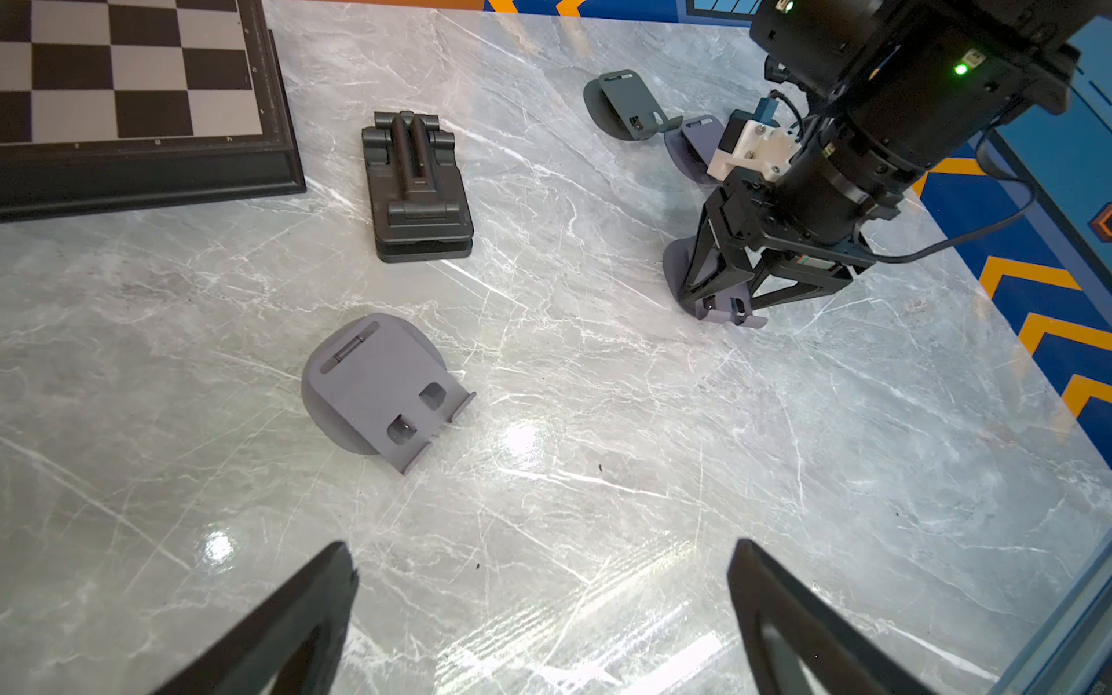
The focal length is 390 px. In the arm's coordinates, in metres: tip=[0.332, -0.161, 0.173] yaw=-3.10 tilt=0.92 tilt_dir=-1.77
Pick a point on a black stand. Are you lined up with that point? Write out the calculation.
Black stand: at (417, 186)
Where the gripper would land if lowered vertically: (466, 542)
Offset right in the picture ≈ -0.053 m
Offset up in the picture ≈ 0.210 m
Picture right, in the arm's axes = (cos(yaw), sin(yaw)) = (cos(-3.10), sin(-3.10)) = (-0.999, -0.042)
Picture up, in the arm's axes = (-sin(yaw), cos(yaw)) = (0.042, -0.999)
Move = offset right × picture right + offset up × picture up = -0.053 × (-0.999, -0.042) + 0.210 × (0.042, -0.999) = (0.062, -0.208) m
Goal = tip + move = (0.332, -0.161) + (0.062, -0.208) = (0.394, -0.369) m
Length of the move = √(0.062² + (-0.208)²) = 0.217 m
Lined up (within 0.02 m)? 0.217 ≥ 0.02, so no
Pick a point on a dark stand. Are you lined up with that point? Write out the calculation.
Dark stand: at (626, 105)
Where the gripper would land if lowered vertically: (466, 542)
Offset right in the picture ≈ 0.130 m
Offset up in the picture ≈ 0.372 m
Picture right, in the arm's axes = (cos(yaw), sin(yaw)) = (cos(-3.10), sin(-3.10)) = (-0.999, -0.042)
Picture up, in the arm's axes = (-sin(yaw), cos(yaw)) = (0.042, -0.999)
Move = offset right × picture right + offset up × picture up = 0.130 × (-0.999, -0.042) + 0.372 × (0.042, -0.999) = (-0.114, -0.377) m
Goal = tip + move = (0.332, -0.161) + (-0.114, -0.377) = (0.218, -0.538) m
Length of the move = √((-0.114)² + (-0.377)²) = 0.394 m
Lined up (within 0.02 m)? 0.394 ≥ 0.02, so no
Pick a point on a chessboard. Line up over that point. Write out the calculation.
Chessboard: at (120, 72)
Where the gripper would land if lowered vertically: (466, 542)
Offset right in the picture ≈ -0.231 m
Offset up in the picture ≈ 0.245 m
Picture right, in the arm's axes = (cos(yaw), sin(yaw)) = (cos(-3.10), sin(-3.10)) = (-0.999, -0.042)
Picture up, in the arm's axes = (-sin(yaw), cos(yaw)) = (0.042, -0.999)
Move = offset right × picture right + offset up × picture up = -0.231 × (-0.999, -0.042) + 0.245 × (0.042, -0.999) = (0.241, -0.235) m
Goal = tip + move = (0.332, -0.161) + (0.241, -0.235) = (0.573, -0.396) m
Length of the move = √(0.241² + (-0.235)²) = 0.337 m
Lined up before the move (within 0.02 m)? 0.337 ≥ 0.02, so no
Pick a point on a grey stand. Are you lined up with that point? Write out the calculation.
Grey stand: at (691, 143)
Where the gripper would land if lowered vertically: (466, 542)
Offset right in the picture ≈ 0.201 m
Offset up in the picture ≈ 0.344 m
Picture right, in the arm's axes = (cos(yaw), sin(yaw)) = (cos(-3.10), sin(-3.10)) = (-0.999, -0.042)
Picture up, in the arm's axes = (-sin(yaw), cos(yaw)) = (0.042, -0.999)
Move = offset right × picture right + offset up × picture up = 0.201 × (-0.999, -0.042) + 0.344 × (0.042, -0.999) = (-0.186, -0.352) m
Goal = tip + move = (0.332, -0.161) + (-0.186, -0.352) = (0.146, -0.513) m
Length of the move = √((-0.186)² + (-0.352)²) = 0.398 m
Lined up (within 0.02 m)? 0.398 ≥ 0.02, so no
